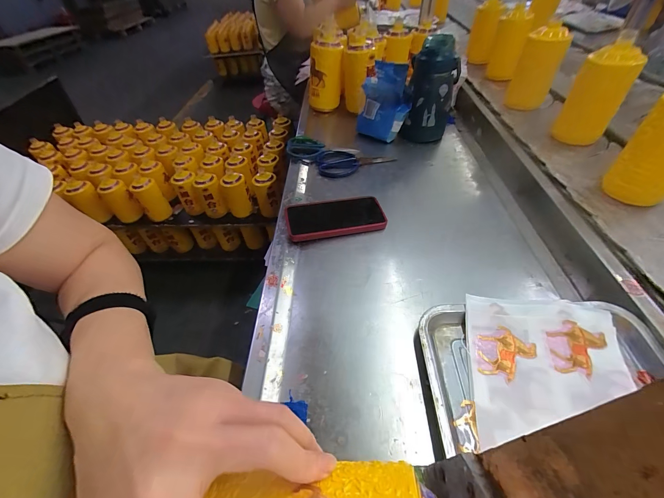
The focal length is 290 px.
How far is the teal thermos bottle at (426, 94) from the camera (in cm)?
66.4
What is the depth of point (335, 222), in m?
0.49
